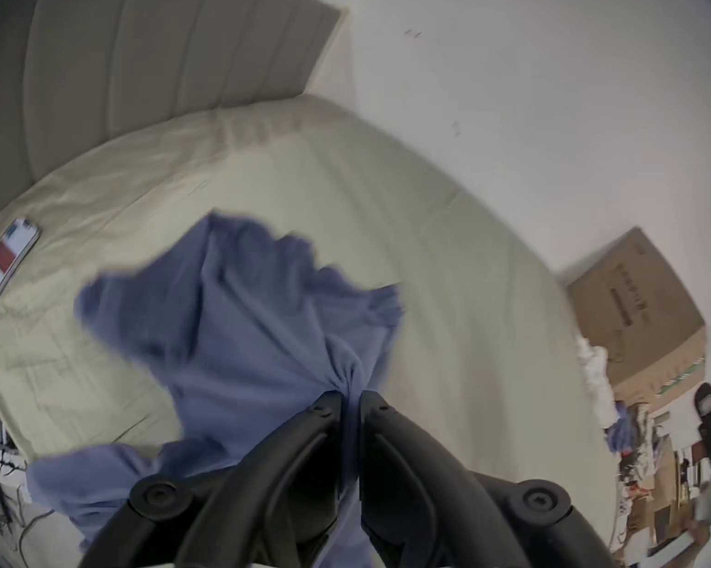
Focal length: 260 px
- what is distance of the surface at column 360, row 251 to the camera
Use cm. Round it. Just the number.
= 40
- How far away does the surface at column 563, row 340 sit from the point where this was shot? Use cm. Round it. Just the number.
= 64
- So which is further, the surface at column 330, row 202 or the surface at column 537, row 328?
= surface at column 537, row 328
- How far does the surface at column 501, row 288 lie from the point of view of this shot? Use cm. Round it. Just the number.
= 58
